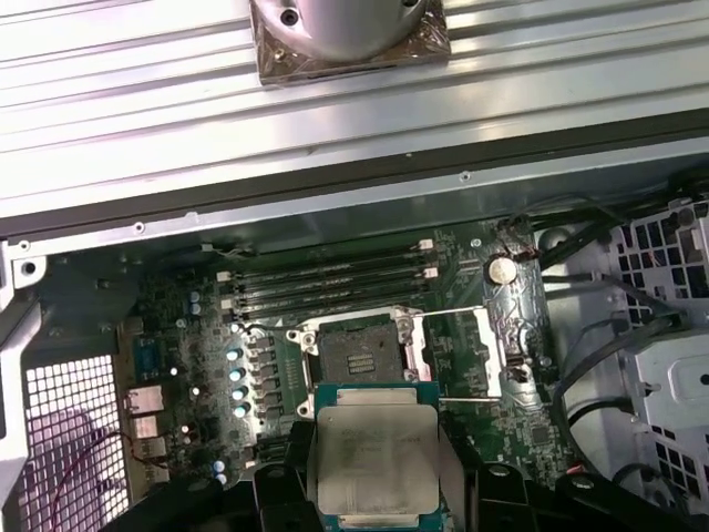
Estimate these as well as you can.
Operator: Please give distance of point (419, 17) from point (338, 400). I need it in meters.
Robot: It's about 0.318 m.
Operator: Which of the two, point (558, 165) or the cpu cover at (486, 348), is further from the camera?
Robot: The cpu cover at (486, 348) sits farther back.
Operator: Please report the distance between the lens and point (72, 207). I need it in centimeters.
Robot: Roughly 18.4 cm from the viewpoint.
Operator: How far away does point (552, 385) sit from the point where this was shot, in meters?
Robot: 0.312 m from the camera.
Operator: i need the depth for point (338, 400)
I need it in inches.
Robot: About 6.2 in from the camera.
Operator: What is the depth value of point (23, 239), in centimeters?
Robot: It's roughly 18.5 cm from the lens.
